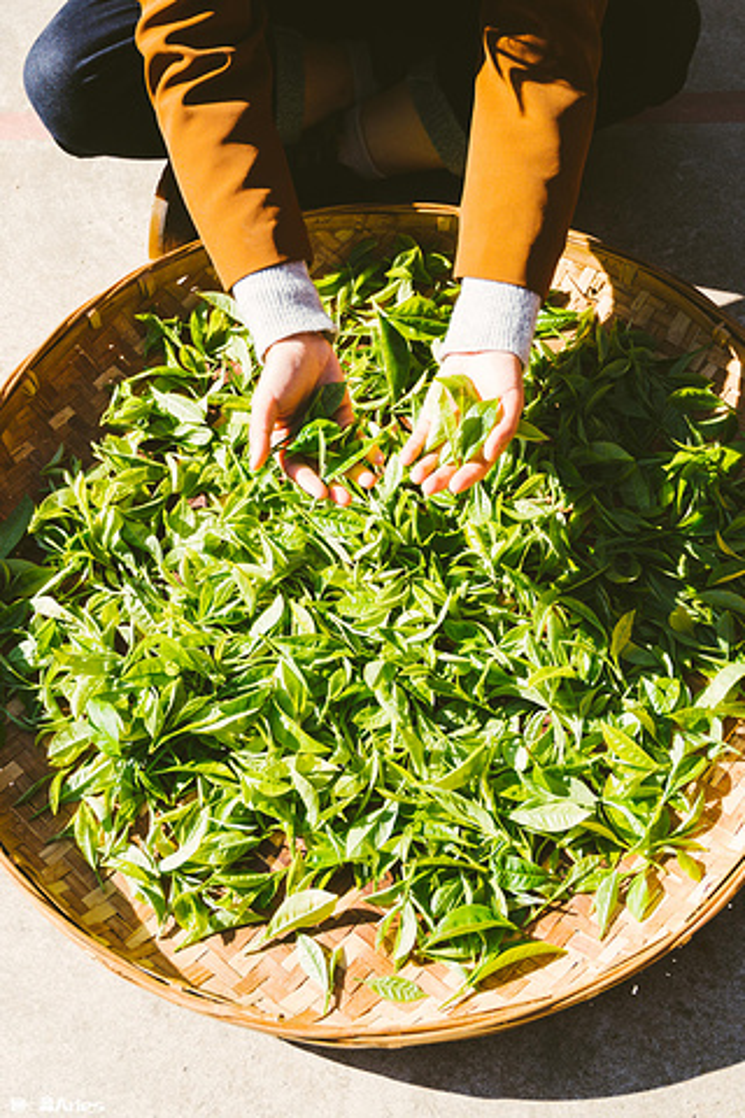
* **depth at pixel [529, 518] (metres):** 1.6
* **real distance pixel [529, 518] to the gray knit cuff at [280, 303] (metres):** 0.3
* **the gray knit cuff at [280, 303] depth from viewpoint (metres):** 1.6
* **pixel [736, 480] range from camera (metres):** 1.7
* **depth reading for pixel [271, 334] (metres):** 1.6
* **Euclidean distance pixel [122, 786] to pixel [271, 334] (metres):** 0.5
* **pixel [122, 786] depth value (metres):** 1.6
